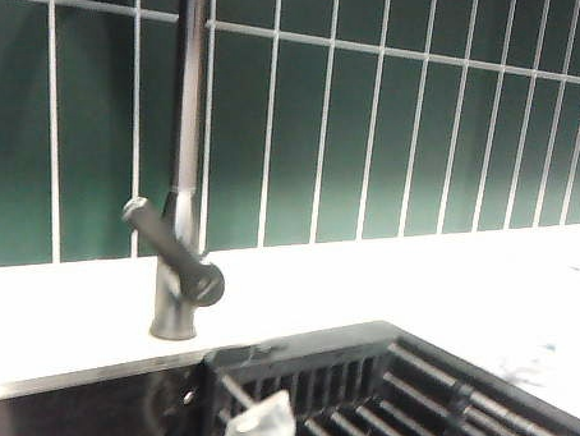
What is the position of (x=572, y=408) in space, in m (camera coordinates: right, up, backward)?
(0.239, -0.161, -0.491)

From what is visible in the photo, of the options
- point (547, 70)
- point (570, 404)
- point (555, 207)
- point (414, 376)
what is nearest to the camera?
point (570, 404)

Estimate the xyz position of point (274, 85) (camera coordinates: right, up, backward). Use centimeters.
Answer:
(-1.8, 14.6, -65.2)

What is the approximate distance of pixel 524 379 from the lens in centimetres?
54.0

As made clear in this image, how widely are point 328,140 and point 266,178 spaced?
97 millimetres

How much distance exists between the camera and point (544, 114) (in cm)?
93.9

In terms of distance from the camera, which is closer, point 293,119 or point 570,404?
point 570,404

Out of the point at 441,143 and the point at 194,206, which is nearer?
the point at 194,206

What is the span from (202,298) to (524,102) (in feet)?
2.118

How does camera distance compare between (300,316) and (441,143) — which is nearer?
(300,316)

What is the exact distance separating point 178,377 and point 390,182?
418mm

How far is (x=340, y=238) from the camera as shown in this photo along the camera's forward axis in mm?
755

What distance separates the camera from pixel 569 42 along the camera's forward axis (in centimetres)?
93.2

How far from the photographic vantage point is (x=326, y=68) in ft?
2.252

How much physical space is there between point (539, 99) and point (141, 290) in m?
0.679

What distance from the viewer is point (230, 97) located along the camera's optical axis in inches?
24.59

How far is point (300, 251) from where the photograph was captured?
0.714 metres

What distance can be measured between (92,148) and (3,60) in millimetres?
104

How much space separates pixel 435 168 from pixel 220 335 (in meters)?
0.419

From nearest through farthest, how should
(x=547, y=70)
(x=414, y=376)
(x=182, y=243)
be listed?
(x=182, y=243)
(x=414, y=376)
(x=547, y=70)

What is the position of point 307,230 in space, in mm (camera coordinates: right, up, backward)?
(21, -16, -720)

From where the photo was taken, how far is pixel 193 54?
49.8 centimetres

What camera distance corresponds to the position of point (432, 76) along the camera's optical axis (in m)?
0.785
